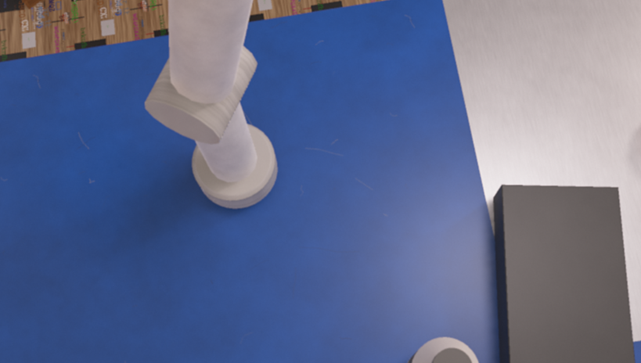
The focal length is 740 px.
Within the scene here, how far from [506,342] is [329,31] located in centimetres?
36.4

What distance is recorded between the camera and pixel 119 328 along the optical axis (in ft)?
2.28

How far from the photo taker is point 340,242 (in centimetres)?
71.5

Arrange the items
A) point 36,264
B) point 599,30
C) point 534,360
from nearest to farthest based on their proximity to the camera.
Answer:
point 534,360 → point 36,264 → point 599,30

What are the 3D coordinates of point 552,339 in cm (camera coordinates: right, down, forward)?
(20.1, 13.6, 63.9)

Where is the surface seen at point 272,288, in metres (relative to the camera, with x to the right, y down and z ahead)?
(-0.045, 0.101, 0.703)

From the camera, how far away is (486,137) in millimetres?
744

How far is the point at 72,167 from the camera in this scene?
2.454ft

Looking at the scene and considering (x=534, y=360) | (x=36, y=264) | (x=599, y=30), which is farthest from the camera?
(x=599, y=30)

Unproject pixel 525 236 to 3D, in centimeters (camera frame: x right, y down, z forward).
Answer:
(18.5, 5.0, 66.8)

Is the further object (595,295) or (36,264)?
(36,264)

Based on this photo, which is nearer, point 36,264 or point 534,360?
point 534,360

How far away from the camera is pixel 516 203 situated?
0.68 metres

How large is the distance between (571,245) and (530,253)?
0.126 feet

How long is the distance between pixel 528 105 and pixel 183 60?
0.42 meters

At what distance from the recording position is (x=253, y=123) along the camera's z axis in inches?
29.78

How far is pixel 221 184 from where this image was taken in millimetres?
700

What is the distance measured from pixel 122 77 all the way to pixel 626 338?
54.9 cm

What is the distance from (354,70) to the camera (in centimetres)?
77.2

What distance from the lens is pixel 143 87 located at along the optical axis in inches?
30.44

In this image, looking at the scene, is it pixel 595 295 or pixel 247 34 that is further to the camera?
pixel 247 34

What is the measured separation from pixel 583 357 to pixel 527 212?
0.14 m

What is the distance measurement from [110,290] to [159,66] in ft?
0.78
